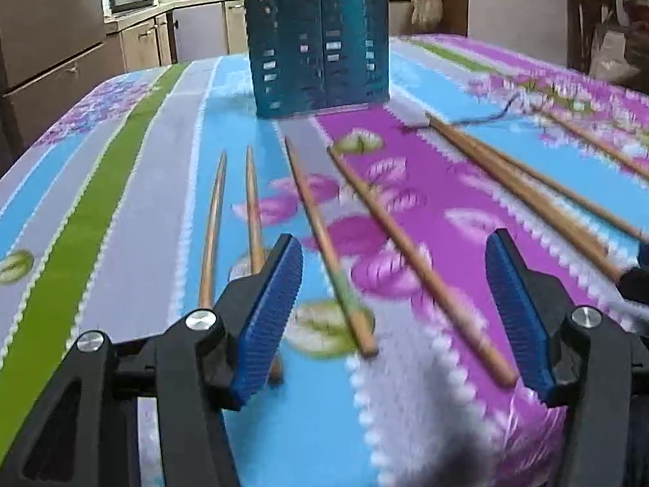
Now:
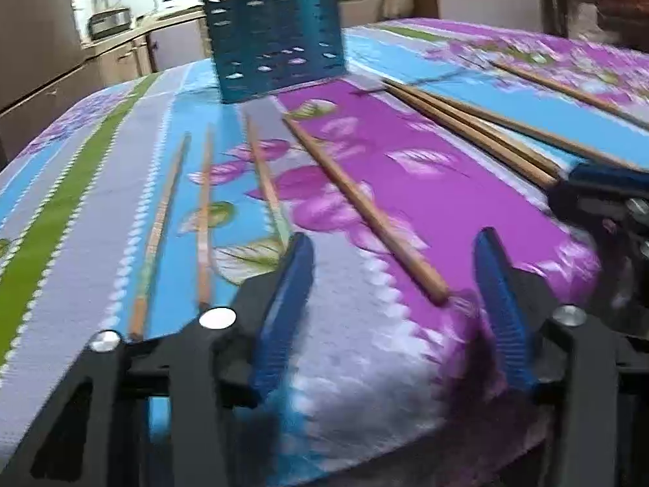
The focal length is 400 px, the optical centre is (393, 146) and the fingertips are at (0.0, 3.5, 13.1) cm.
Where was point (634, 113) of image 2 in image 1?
out of view
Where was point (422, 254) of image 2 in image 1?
[487, 335]
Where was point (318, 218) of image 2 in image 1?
[379, 282]
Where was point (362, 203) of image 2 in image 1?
[424, 270]
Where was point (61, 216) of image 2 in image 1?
[90, 235]
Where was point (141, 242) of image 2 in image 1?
[188, 286]
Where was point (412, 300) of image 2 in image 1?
[480, 383]
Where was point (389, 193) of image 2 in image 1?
[448, 261]
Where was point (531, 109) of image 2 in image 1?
[576, 170]
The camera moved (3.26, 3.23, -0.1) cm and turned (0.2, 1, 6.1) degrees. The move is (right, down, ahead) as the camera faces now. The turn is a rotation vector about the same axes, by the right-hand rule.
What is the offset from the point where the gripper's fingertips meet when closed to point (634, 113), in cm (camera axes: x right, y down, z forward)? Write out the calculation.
Match in image 1: out of view, so can't triangulate
Estimated depth ≈ 25.5 cm
Right of the camera ≈ 17.7 cm
Down from the camera ≈ -2.4 cm
From the fingertips = (right, down, depth) − fingertips = (17.7, -2.4, 25.5) − (0.0, 3.5, 13.1) = (17.7, -5.9, 12.4) cm
Is that point where the fingertips would close? no
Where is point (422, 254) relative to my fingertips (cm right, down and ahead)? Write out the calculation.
Match in image 1: (487, 335)
Lens distortion: too large to triangulate
Estimated depth ≈ 15.2 cm
Right of the camera = (x − centre x) × depth ÷ focal length = (422 − 393) × 15.2 ÷ 400 = 1.1 cm
Down from the camera = (y − centre y) × depth ÷ focal length = (254 − 146) × 15.2 ÷ 400 = 4.1 cm
From the fingertips = (right, down, depth) − fingertips = (1.1, 4.1, 15.2) − (0.0, 3.5, 13.1) = (1.1, 0.6, 2.1) cm
Is that point where the fingertips would close? no
